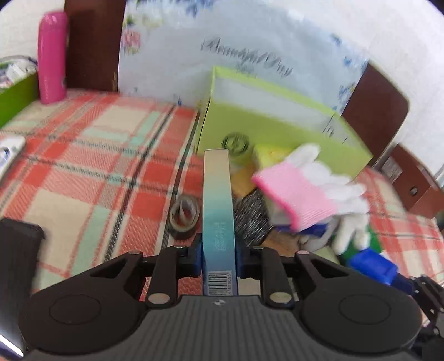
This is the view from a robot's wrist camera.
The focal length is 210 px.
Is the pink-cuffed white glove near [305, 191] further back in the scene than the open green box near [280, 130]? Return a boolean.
false
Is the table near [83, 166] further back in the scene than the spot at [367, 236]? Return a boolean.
true
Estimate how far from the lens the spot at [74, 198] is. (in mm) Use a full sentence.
In this image, the depth of the spot at [74, 198] is roughly 181 millimetres.
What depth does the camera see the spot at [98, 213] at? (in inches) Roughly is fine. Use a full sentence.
From the lens, the spot at [98, 213] is about 7 inches away.
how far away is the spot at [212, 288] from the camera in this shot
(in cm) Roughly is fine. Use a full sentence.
The spot at [212, 288] lies at roughly 11 centimetres from the camera.
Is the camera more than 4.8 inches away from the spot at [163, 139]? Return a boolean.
true
